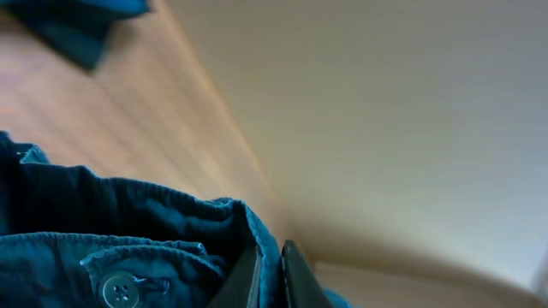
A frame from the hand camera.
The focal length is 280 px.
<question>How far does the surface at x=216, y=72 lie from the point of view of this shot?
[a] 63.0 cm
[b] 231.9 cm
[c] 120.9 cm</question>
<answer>a</answer>
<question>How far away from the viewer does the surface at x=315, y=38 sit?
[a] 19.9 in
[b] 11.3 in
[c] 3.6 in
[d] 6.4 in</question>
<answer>a</answer>
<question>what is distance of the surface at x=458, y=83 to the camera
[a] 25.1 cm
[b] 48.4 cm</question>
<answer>b</answer>
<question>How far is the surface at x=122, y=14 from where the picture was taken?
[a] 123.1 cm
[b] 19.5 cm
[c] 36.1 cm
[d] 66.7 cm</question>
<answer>c</answer>
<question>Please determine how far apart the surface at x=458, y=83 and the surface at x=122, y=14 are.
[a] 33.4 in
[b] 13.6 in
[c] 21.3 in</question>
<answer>c</answer>
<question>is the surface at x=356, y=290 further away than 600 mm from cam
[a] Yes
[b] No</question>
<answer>a</answer>
